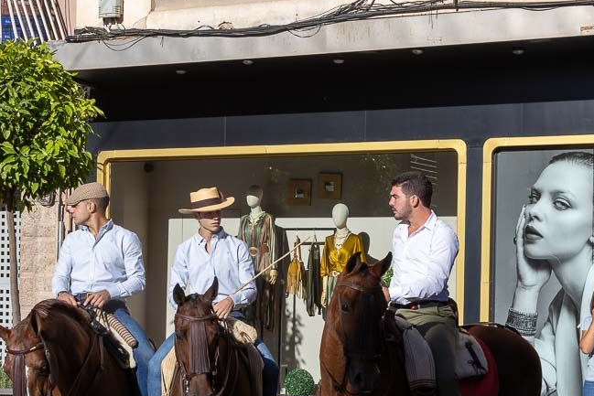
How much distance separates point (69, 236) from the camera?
9.12 metres

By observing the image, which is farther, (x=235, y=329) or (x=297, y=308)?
(x=297, y=308)

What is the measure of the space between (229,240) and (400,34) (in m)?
4.01

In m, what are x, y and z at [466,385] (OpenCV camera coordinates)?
(1.05, 1.16, 7.46)

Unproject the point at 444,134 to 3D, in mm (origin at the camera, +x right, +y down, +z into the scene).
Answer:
(1535, -656, 12690)

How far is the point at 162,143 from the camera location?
1379 centimetres

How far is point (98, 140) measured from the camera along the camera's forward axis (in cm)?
1406

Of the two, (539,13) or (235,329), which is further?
(539,13)

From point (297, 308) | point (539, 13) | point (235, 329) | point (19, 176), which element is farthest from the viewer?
point (297, 308)

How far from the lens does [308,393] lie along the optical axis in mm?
13423

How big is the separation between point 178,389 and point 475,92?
604 centimetres

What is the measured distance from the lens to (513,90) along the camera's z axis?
40.7 ft

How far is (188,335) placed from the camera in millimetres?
7107

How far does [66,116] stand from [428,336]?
168 inches

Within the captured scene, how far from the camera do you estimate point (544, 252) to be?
12.4m

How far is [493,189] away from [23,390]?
22.3 feet

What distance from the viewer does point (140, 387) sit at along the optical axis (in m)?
8.49

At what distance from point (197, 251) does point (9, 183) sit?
1967 mm

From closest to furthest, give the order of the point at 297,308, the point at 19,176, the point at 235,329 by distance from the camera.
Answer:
1. the point at 235,329
2. the point at 19,176
3. the point at 297,308

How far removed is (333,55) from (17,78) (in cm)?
378

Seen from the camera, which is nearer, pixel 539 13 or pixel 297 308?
pixel 539 13

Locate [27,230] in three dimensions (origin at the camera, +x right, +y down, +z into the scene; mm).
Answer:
(-3242, 393, 14302)

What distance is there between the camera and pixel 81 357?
7.40m
